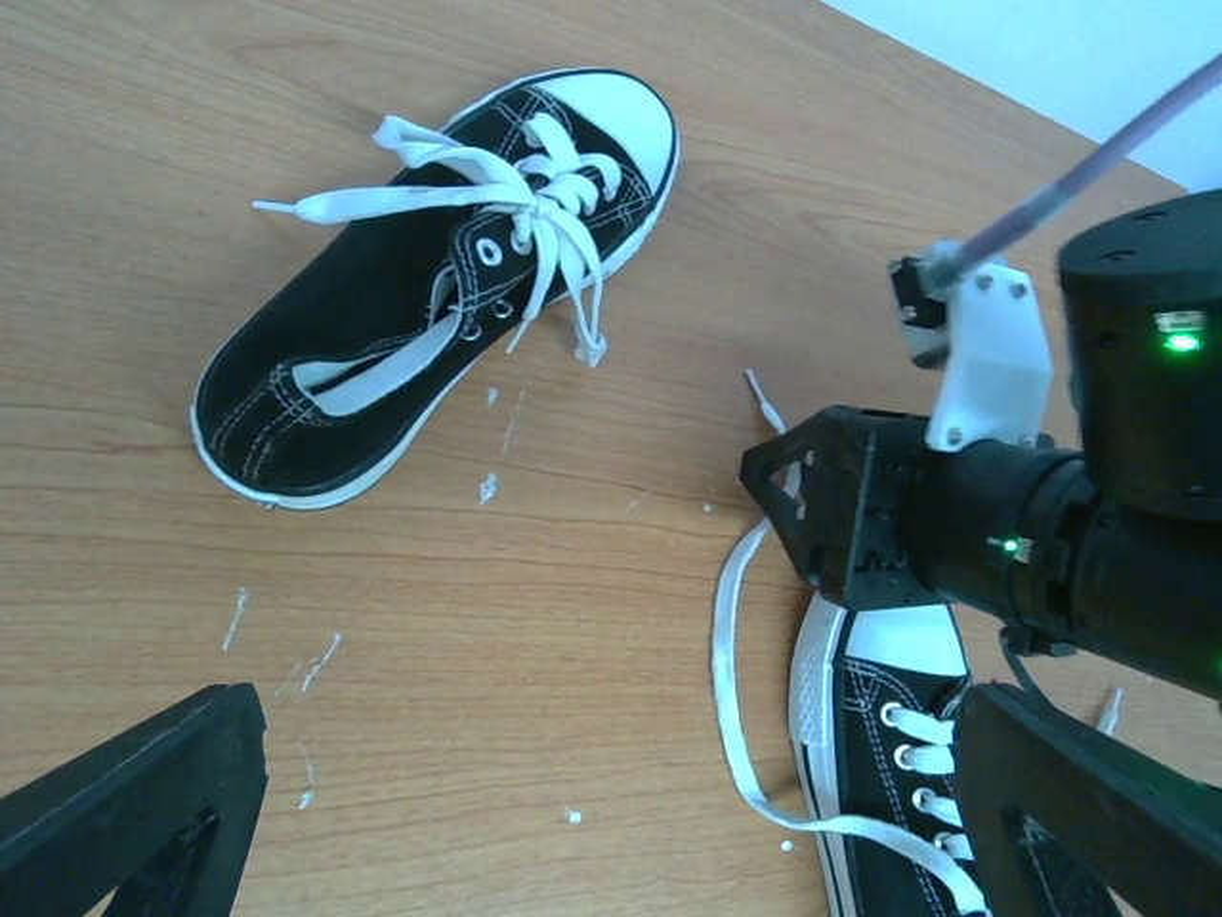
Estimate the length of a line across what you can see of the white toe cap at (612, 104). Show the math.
True size ≈ 5.5 cm
Edge pixels: (578, 73), (671, 158)
Size in the image = sqrt((671 - 578)^2 + (158 - 73)^2) = 126 px
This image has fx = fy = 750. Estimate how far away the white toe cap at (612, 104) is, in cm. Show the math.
Distance = focal length * true size / size in the image = 750 * 5.5 / 126 = 32.7 cm
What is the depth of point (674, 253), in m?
0.371
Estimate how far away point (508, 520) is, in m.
0.287
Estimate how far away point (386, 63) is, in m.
0.327
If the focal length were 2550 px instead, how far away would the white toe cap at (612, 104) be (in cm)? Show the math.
Distance = focal length * true size / size in the image = 2550 * 5.5 / 126 = 111.3 cm
